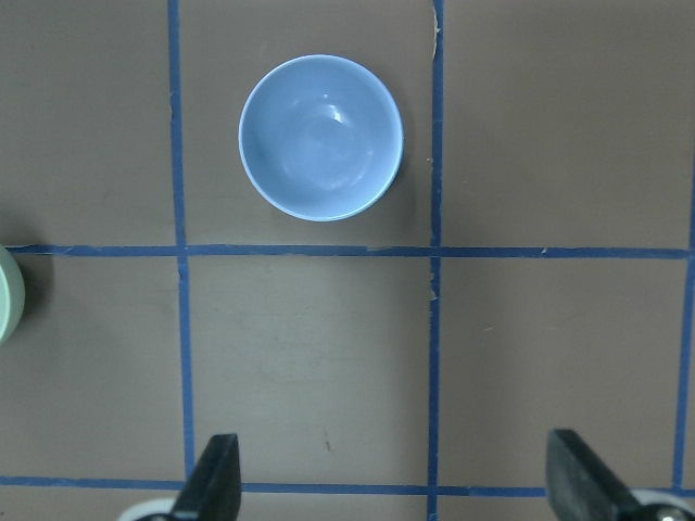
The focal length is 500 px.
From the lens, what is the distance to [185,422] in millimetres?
500

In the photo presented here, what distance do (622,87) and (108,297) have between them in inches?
20.57

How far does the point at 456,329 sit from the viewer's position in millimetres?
485

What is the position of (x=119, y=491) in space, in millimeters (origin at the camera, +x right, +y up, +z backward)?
(-233, -232, -509)

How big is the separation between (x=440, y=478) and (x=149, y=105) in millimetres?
456

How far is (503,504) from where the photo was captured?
50.2 cm

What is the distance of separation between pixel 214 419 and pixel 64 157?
0.290 metres

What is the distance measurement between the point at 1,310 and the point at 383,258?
34.3 cm

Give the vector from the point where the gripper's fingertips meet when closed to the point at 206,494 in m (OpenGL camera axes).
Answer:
(-0.045, 0.005, 0.046)

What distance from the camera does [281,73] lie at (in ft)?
1.346

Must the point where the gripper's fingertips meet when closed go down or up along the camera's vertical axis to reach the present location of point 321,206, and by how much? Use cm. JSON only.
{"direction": "up", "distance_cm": 10.6}

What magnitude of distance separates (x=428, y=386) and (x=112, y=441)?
32.0 centimetres

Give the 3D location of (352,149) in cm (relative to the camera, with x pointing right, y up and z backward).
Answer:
(0.2, 10.3, -45.7)

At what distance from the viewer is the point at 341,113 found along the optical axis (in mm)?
450

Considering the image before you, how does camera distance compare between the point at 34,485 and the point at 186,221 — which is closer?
the point at 186,221

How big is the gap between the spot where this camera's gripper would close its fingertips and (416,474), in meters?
0.377

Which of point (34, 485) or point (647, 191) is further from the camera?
point (34, 485)

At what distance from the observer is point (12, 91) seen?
1.544 feet

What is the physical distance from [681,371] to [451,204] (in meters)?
0.276

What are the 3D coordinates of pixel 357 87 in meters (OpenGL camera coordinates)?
(0.006, 0.148, -0.424)

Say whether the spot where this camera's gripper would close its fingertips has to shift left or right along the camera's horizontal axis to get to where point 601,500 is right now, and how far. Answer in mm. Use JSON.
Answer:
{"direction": "right", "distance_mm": 44}

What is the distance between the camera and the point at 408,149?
0.468 metres

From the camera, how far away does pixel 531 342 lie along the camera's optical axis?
1.590 ft

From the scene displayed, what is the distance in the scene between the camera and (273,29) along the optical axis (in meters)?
0.460
